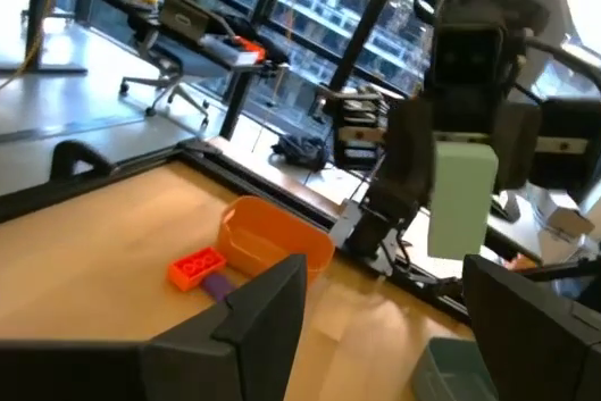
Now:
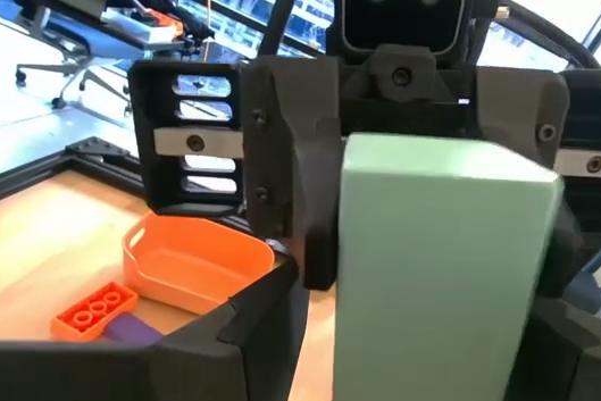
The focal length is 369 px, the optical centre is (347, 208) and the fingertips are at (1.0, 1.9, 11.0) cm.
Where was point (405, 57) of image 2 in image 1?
[463, 92]
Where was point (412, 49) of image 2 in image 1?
[467, 88]
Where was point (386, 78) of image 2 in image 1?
[453, 104]
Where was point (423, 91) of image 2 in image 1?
[470, 110]
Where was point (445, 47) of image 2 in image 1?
[487, 83]
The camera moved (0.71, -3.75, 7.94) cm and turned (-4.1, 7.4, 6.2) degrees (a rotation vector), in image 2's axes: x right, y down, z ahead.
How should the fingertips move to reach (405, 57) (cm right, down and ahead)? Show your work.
Match in image 1: (463, 92)
Lens distortion: small, but there's too little parallax to triangulate reliably
Depth by eye ≈ 14.6 cm
Right of the camera = (x − centre x) × depth / focal length = (405 − 347) × 14.6 / 369 = 2.3 cm
Down from the camera = (y − centre y) × depth / focal length = (57 − 208) × 14.6 / 369 = -6.0 cm
Offset = (right, down, depth) − fingertips = (2.3, -6.0, 14.6) − (1.0, 1.9, 11.0) = (1.3, -7.9, 3.6) cm
Between the fingers? no
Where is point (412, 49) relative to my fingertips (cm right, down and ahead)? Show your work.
Match in image 1: (467, 88)
Lens distortion: small, but there's too little parallax to triangulate reliably
Depth by eye ≈ 15.2 cm
Right of the camera = (x − centre x) × depth / focal length = (412 − 347) × 15.2 / 369 = 2.7 cm
Down from the camera = (y − centre y) × depth / focal length = (49 − 208) × 15.2 / 369 = -6.5 cm
Offset = (right, down, depth) − fingertips = (2.7, -6.5, 15.2) − (1.0, 1.9, 11.0) = (1.7, -8.4, 4.2) cm
Between the fingers? no
